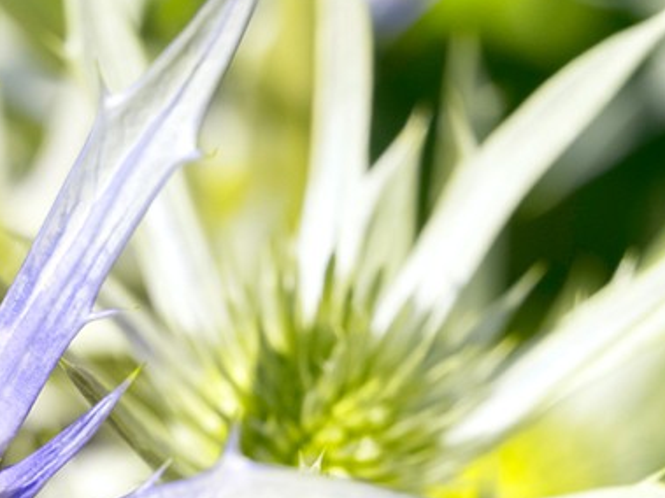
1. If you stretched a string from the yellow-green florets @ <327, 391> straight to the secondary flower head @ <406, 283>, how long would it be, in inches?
around 0.4 in
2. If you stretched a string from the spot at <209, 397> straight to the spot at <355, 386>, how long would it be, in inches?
around 0.3 in
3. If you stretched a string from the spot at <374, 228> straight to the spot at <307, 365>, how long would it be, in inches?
around 0.4 in
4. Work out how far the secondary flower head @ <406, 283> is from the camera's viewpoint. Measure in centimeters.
around 17.7 cm
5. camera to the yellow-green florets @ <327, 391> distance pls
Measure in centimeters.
around 17.1 cm
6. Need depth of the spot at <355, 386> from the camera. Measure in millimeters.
around 172 mm
